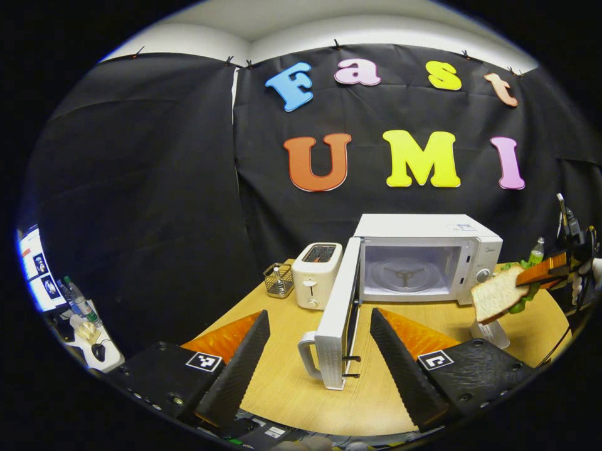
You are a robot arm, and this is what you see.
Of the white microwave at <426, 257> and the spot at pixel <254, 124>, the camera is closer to the white microwave at <426, 257>.
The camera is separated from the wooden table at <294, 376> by 30.2 centimeters.
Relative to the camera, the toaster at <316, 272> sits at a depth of 49.0 centimeters.
